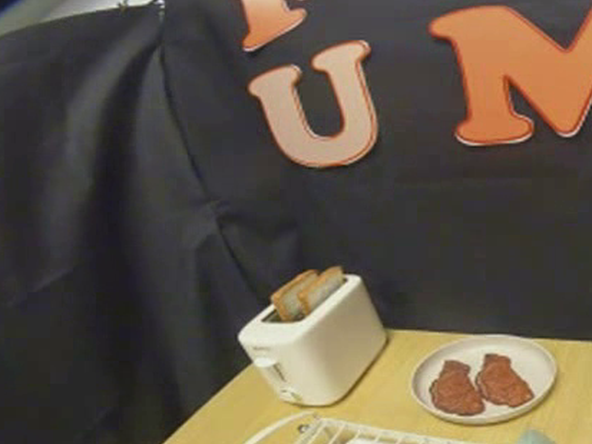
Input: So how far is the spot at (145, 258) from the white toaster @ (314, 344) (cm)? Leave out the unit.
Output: 57.5
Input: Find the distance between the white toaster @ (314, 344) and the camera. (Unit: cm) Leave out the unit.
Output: 61.2
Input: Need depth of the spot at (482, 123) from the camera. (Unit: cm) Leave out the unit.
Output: 60.6
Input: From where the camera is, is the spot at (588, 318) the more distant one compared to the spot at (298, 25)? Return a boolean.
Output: false
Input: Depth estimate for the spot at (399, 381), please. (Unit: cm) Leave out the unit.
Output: 64.2
